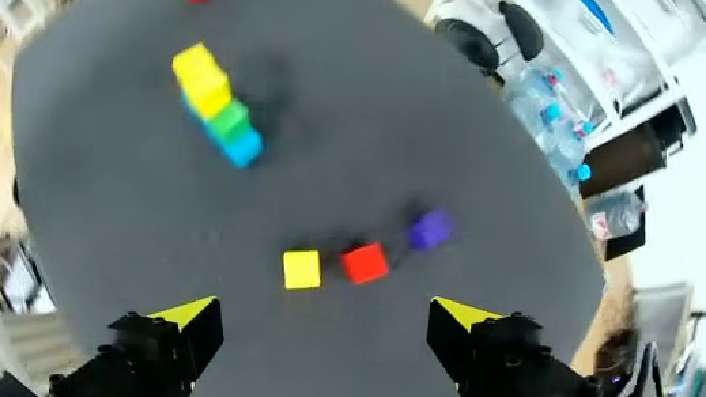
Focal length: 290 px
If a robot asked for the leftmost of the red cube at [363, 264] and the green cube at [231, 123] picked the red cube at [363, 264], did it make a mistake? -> yes
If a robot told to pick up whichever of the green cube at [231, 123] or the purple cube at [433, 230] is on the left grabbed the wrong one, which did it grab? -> the purple cube
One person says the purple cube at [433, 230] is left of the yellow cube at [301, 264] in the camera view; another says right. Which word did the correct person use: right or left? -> right
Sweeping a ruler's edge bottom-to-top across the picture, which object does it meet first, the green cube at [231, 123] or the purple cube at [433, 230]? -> the purple cube
